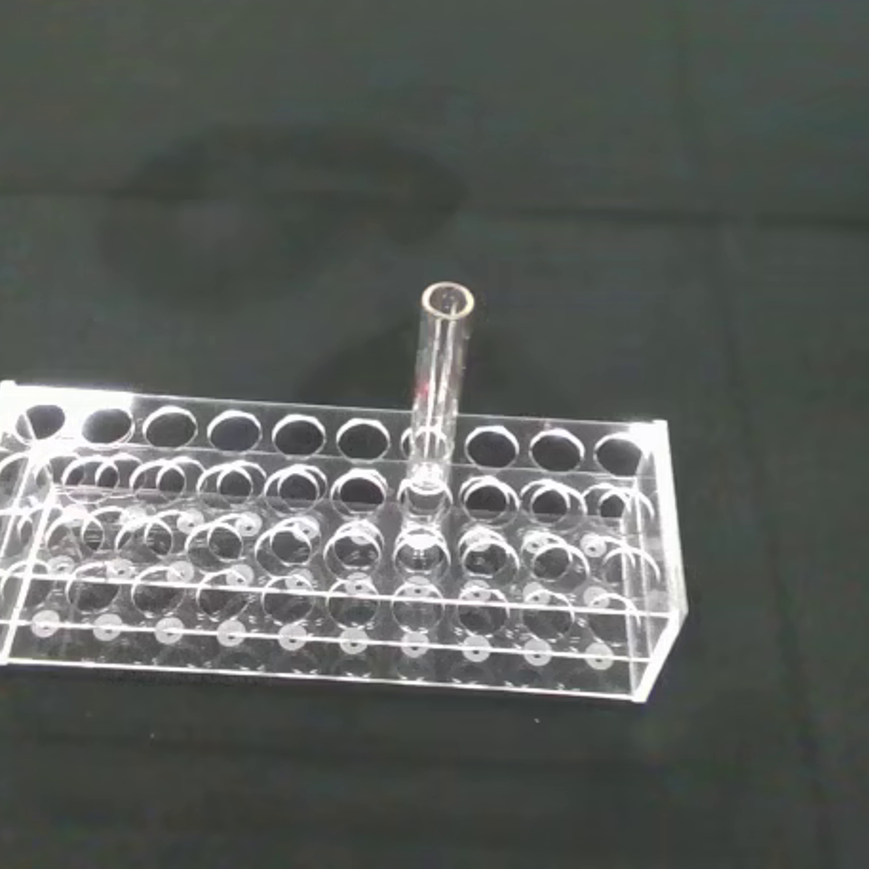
What's the tube at (445, 299)'s width? (Unit: m) Return JSON.
Answer:
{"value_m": 0.017}
Find the depth of the tube at (445, 299). (Unit: m) Return JSON.
Answer:
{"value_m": 0.378}
